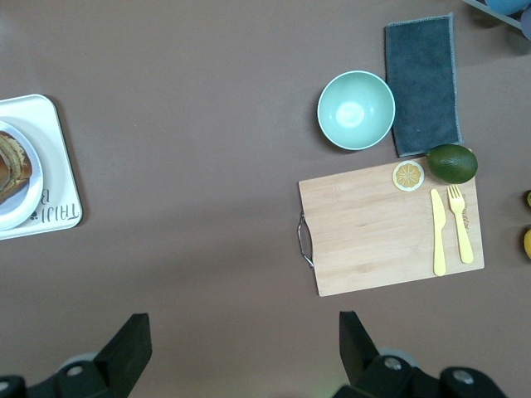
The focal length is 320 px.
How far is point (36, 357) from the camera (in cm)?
69.2
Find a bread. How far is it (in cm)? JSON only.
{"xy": [15, 165], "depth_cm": 57.7}
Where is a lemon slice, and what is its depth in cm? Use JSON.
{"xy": [408, 173], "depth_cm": 60.2}
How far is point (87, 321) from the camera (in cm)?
67.7
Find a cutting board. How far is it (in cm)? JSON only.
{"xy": [371, 228], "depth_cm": 62.1}
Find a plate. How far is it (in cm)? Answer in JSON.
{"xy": [19, 206], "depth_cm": 64.5}
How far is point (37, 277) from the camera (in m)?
0.67
